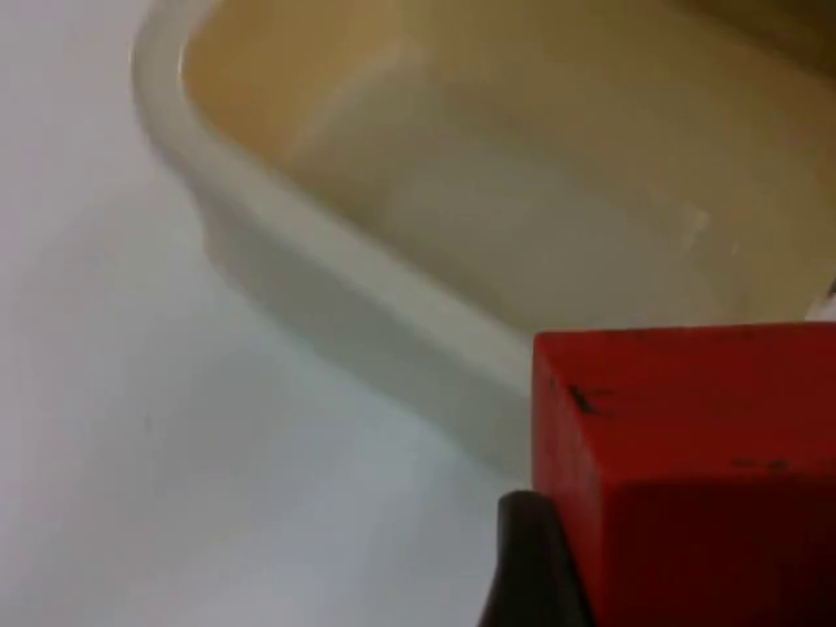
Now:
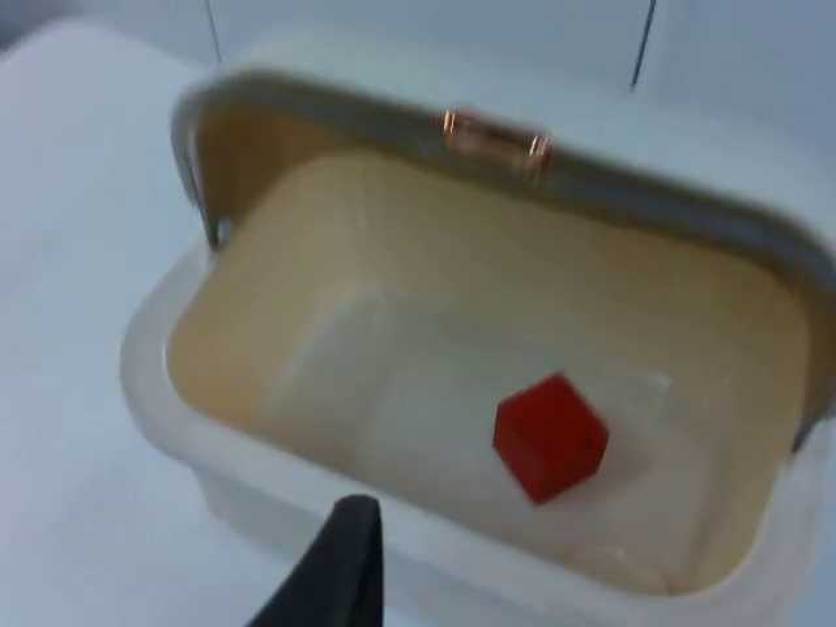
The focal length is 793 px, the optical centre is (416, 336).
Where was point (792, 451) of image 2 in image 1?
[827, 295]
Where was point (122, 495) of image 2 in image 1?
[117, 220]
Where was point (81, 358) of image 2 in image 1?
[89, 70]
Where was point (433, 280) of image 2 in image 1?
[480, 59]
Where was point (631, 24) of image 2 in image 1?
out of view
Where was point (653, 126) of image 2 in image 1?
out of view
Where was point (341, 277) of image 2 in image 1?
[381, 36]
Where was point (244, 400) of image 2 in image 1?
[258, 146]
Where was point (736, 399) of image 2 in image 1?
[771, 244]
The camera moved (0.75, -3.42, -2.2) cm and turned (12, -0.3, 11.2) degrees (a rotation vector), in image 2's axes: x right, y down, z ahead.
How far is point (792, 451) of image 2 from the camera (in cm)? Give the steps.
In image 1: (827, 295)
Lens distortion: small
With the camera's turn undone = (827, 295) rotated by (-12, 0.3, -11.2) degrees = (833, 381)
Shift in y = 381 - 451 = -70 px
Pixels from centre = 381 - 336 = 45 px
Depth = (focal length * move down - pixels from centre * move ahead) / shift = (793 * (-3.42) - 45 * (-2.2)) / (-70) = (-2712.06 - (-99)) / (-70) = -2613.06 / (-70) = 37.3 cm
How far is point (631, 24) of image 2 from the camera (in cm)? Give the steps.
In image 1: out of view, so can't triangulate
Depth ~ 51.6 cm
